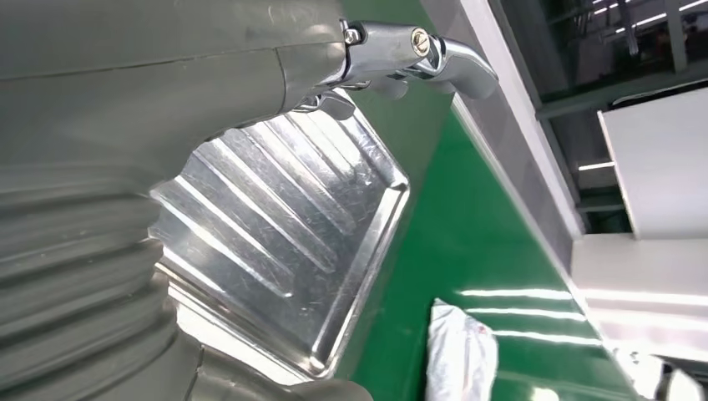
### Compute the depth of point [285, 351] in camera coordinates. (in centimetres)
approx. 29 cm

